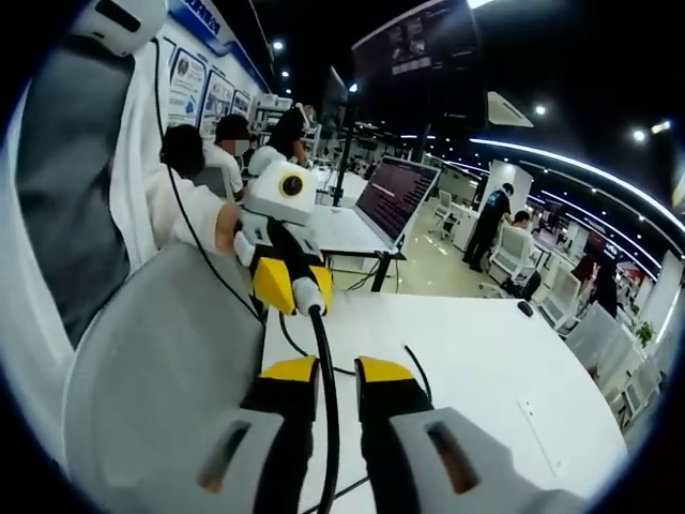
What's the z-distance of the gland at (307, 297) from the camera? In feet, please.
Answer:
0.5
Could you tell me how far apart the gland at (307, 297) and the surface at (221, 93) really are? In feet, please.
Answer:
10.6
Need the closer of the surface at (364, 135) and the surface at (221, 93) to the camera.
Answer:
surface at (221, 93)
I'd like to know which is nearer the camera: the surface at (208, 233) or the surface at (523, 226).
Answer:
surface at (208, 233)
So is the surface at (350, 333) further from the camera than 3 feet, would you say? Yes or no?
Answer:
no
